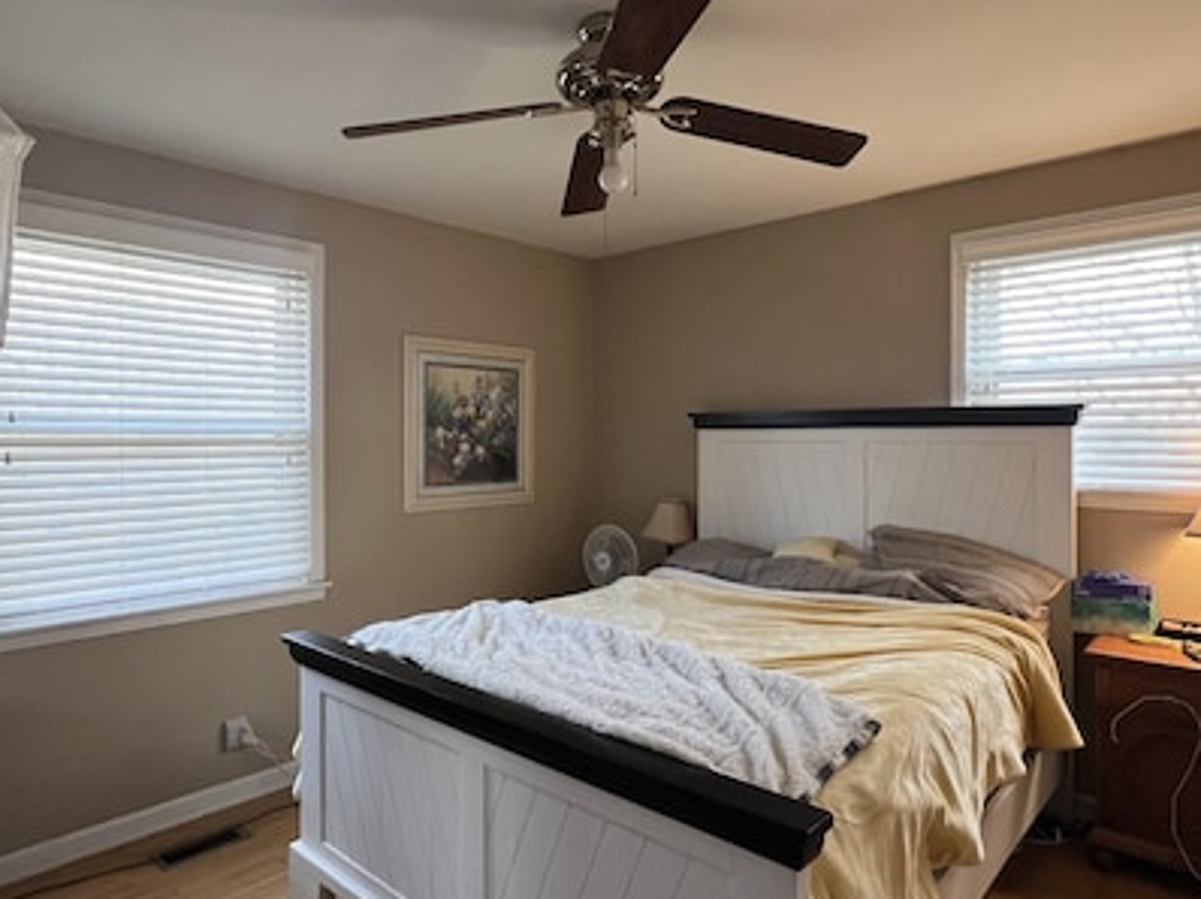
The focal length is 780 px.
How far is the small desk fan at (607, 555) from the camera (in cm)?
385.9
